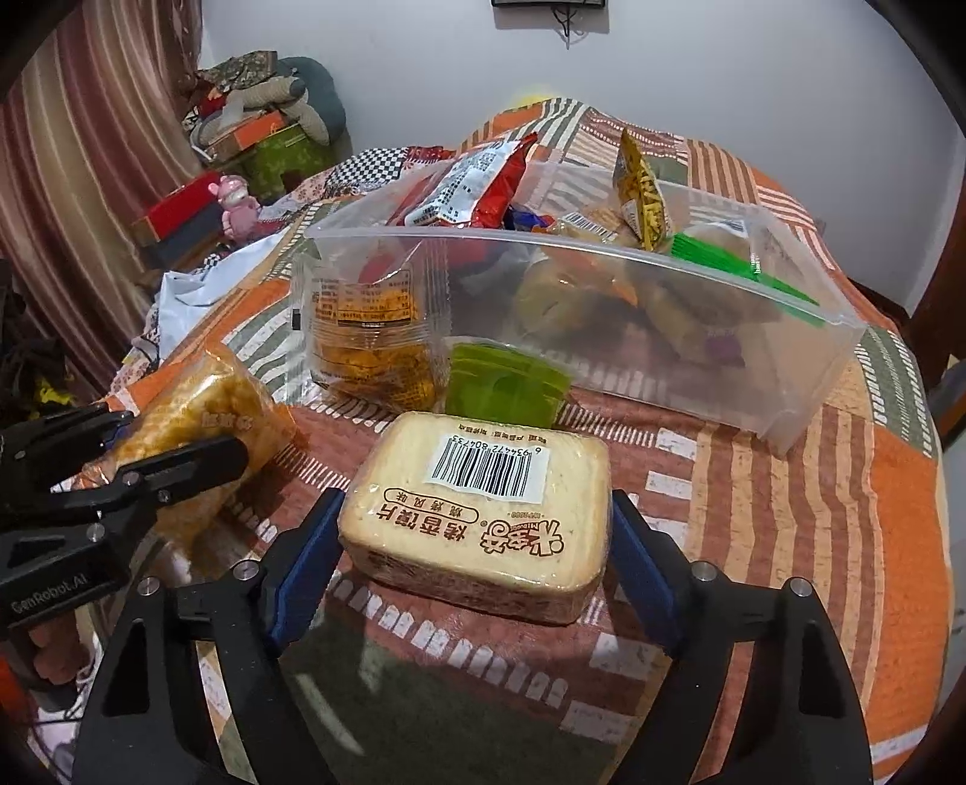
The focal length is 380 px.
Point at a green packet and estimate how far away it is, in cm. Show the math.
Location: (502, 386)
Edges: (449, 374), (566, 393)
Span in pixels = sqrt((566 - 449)^2 + (393 - 374)^2) = 119 px
Actual span ≈ 4.8 cm
Distance = focal length * actual span / span in pixels = 380 * 4.8 / 119 = 15.3 cm
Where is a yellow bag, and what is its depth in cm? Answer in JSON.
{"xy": [640, 194], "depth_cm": 15.4}
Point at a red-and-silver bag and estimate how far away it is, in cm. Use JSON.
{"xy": [476, 181], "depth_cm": 16.5}
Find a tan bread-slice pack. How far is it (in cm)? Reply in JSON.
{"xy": [483, 512], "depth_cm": 9.6}
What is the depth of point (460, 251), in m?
0.136
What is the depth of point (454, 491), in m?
0.102
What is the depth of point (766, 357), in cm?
11.1
